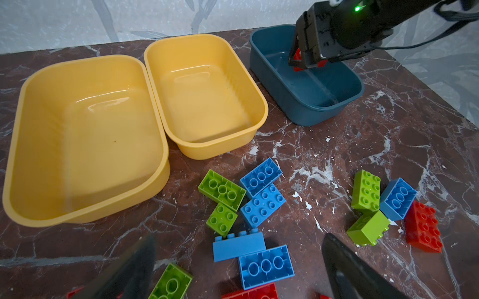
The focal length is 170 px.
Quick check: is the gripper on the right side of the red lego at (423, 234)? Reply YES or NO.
NO
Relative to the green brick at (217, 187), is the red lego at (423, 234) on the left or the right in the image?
right
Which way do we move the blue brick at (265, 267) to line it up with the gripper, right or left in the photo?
left
